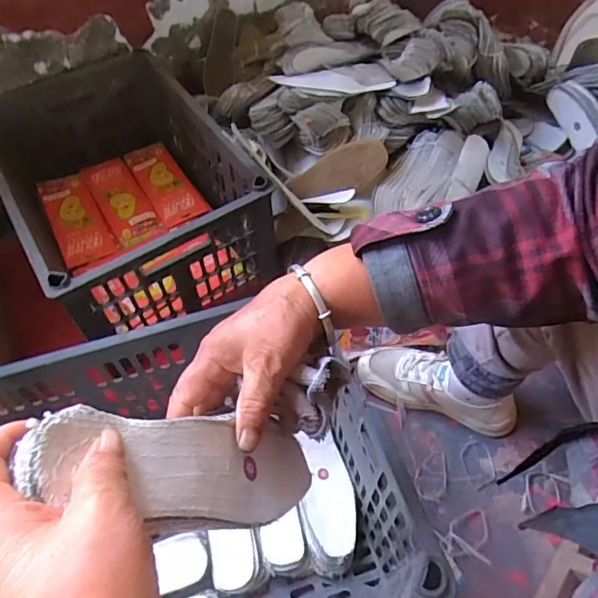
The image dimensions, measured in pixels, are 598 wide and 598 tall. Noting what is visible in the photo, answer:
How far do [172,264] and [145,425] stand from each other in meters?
0.469

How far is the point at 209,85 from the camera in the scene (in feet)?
3.822

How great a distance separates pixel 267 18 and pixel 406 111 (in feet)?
1.786

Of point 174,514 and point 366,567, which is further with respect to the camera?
point 366,567

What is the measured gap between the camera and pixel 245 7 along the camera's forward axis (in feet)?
3.994

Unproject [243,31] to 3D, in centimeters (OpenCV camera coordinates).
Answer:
(-13.4, -64.9, 116.1)

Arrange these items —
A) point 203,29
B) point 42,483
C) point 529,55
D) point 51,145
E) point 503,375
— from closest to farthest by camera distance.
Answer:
point 42,483
point 503,375
point 529,55
point 51,145
point 203,29

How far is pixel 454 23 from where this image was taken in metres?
0.801

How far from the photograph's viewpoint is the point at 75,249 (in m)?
0.901

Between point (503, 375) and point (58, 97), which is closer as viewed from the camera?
point (503, 375)

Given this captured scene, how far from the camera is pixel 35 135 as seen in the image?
0.935m

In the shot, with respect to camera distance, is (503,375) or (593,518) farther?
(503,375)

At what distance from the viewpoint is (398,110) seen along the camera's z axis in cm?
88.6

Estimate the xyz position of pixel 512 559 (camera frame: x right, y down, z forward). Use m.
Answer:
(0.283, 0.345, 0.670)

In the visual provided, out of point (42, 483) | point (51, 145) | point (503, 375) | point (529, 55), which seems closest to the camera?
point (42, 483)

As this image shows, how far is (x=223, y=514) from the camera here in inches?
11.22

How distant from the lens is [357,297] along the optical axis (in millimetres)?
335

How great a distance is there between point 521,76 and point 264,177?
570 millimetres

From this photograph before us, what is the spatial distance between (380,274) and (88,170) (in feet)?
3.002

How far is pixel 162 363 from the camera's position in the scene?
0.622 metres

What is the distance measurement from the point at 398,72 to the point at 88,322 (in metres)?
0.683

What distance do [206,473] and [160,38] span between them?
1.076 metres

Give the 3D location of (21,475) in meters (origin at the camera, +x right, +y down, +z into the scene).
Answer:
(-0.120, 0.076, 0.213)
